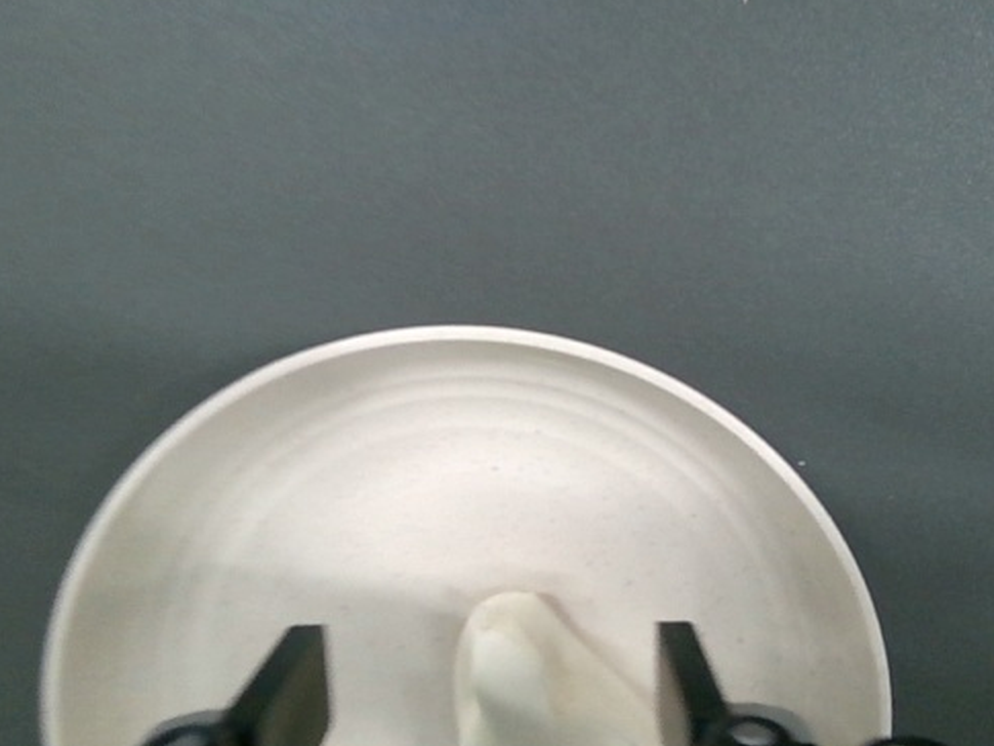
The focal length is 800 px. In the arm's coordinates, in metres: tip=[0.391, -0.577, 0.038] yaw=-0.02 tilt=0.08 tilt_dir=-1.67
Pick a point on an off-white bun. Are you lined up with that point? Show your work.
Off-white bun: pixel (537, 722)
Going straight down, the gripper lands at: (500, 637)
Offset right in the image ≈ 0.008 m
Offset up in the image ≈ -0.022 m
Image right, in the arm's axes = (cos(yaw), sin(yaw)) = (cos(-0.02), sin(-0.02)) = (1.000, -0.020)
Image up, in the arm's axes = (-sin(yaw), cos(yaw)) = (0.020, 1.000)
Move = offset right · image right + offset up · image up = 0.008 · (1.000, -0.020) + (-0.022) · (0.020, 1.000) = (0.008, -0.022) m
Goal = tip + move = (0.391, -0.577) + (0.008, -0.022) = (0.399, -0.599) m
Length of the move = √(0.008² + (-0.022)²) = 0.023 m
Lined up (within 0.02 m)? 0.023 ≥ 0.02, so no
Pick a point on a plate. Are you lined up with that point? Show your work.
Plate: pixel (396, 447)
Going straight down, the gripper lands at: (500, 637)
Offset right in the image ≈ -0.025 m
Offset up in the image ≈ 0.044 m
Image right, in the arm's axes = (cos(yaw), sin(yaw)) = (cos(-0.02), sin(-0.02)) = (1.000, -0.020)
Image up, in the arm's axes = (-sin(yaw), cos(yaw)) = (0.020, 1.000)
Move = offset right · image right + offset up · image up = -0.025 · (1.000, -0.020) + 0.044 · (0.020, 1.000) = (-0.024, 0.044) m
Goal = tip + move = (0.391, -0.577) + (-0.024, 0.044) = (0.367, -0.533) m
Length of the move = √((-0.024)² + 0.044²) = 0.050 m
Lined up (within 0.02 m)? 0.050 ≥ 0.02, so no
